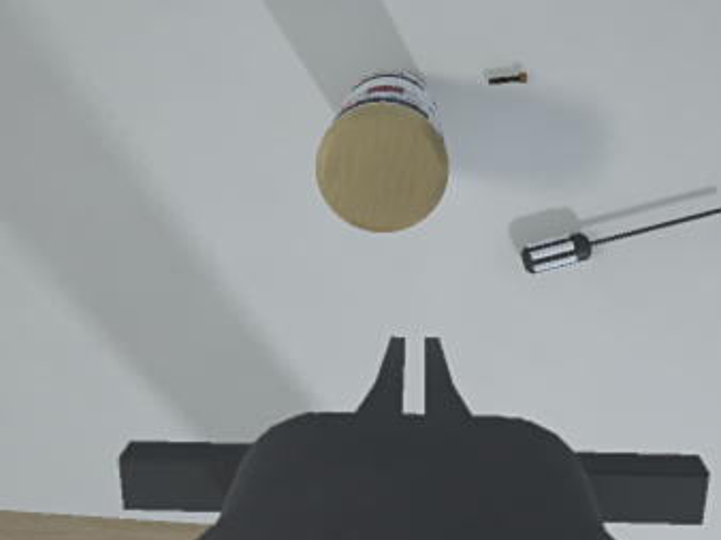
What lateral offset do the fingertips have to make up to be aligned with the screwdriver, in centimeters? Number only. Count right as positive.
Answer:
9.5
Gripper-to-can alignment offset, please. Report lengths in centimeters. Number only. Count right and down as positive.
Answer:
-1.3, -2.4
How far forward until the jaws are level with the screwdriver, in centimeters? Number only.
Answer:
23.0
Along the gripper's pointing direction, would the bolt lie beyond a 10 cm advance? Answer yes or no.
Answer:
yes
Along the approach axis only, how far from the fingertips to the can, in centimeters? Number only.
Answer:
11.0
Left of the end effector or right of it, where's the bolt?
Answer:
right
